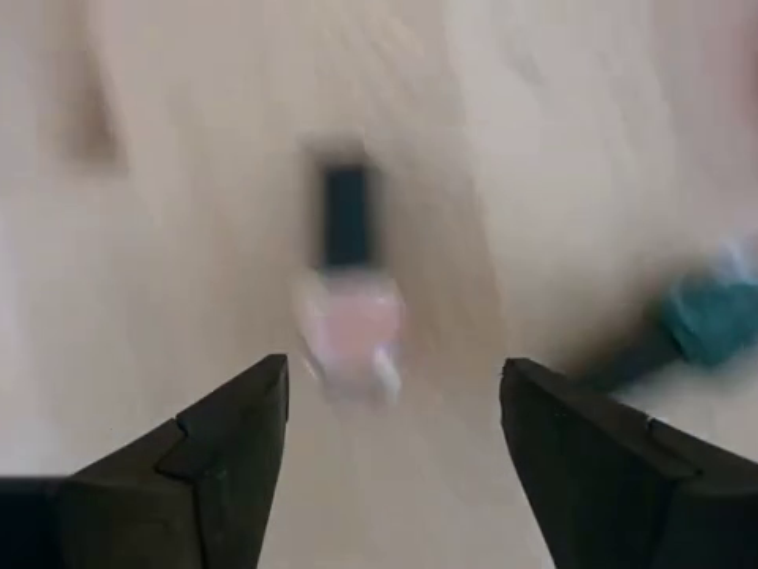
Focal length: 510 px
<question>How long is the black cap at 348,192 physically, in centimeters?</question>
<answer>2.7 centimeters, roughly.</answer>
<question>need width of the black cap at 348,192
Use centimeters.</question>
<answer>roughly 1.3 centimeters</answer>
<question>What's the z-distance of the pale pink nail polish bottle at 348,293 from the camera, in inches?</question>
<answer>Around 5.5 inches.</answer>
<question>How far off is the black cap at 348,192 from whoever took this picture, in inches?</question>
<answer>Around 5.3 inches.</answer>
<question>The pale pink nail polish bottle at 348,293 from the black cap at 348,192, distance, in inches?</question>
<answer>Around 1.1 inches.</answer>
